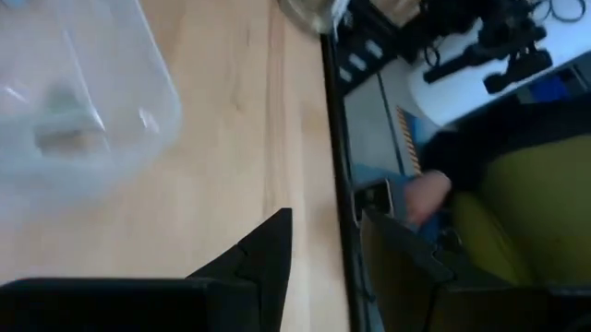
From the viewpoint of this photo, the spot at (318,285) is 26 cm away.
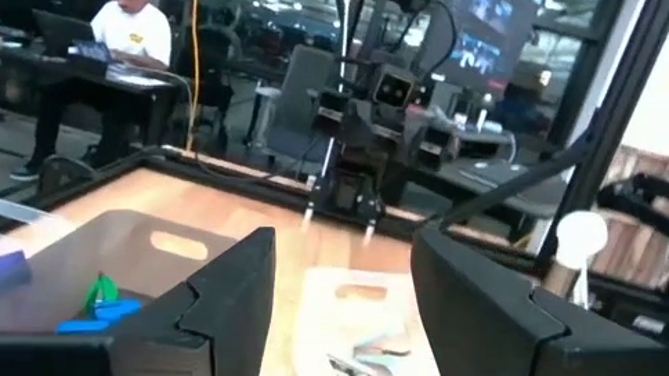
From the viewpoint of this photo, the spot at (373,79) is 63 cm away.
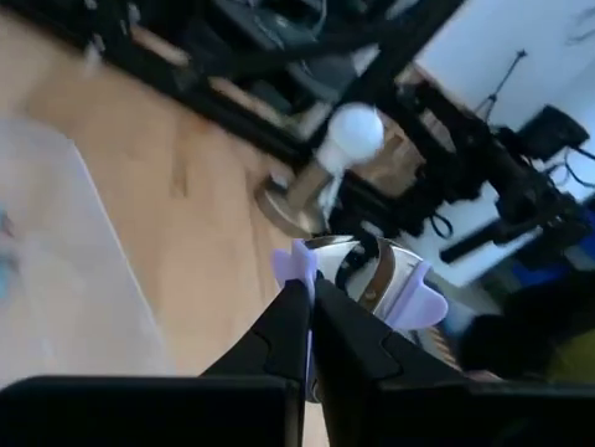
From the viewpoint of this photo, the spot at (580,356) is 66 cm away.
